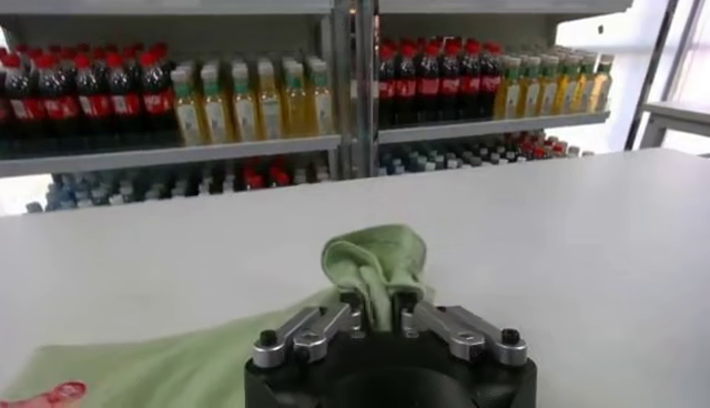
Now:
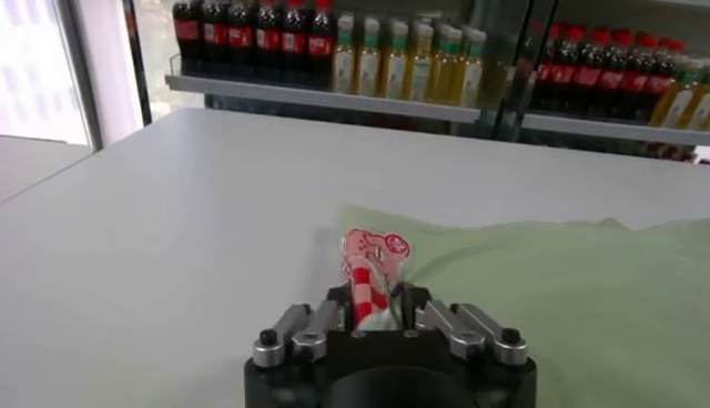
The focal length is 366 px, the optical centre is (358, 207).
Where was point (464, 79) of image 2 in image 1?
[316, 109]
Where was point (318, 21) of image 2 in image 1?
[148, 78]
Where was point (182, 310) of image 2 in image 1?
out of view
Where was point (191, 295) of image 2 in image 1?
out of view
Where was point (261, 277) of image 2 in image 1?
out of view
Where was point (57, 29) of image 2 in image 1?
out of view
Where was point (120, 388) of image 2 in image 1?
out of view
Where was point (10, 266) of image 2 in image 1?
out of view
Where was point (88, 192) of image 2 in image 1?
out of view
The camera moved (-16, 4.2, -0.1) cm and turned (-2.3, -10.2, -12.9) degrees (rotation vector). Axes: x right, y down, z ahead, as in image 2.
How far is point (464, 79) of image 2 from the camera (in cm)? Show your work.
In image 1: (316, 109)
Lens distortion: small
Corrected for the turn = (316, 109) rotated by (2.3, 10.2, 12.9) degrees = (406, 93)
Shift in x = 406 - 464 = -58 px
Pixels from centre = 406 - 358 = 48 px
Depth = (focal length × move right - pixels from centre × move ahead) / shift = (366 × (-16) - 48 × (-0.1)) / (-58) = (-5856 - (-4.8)) / (-58) = -5851.2 / (-58) = 100.9 cm
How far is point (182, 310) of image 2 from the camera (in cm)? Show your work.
In image 1: out of view, so can't triangulate
Depth by eye ≈ 20.6 cm
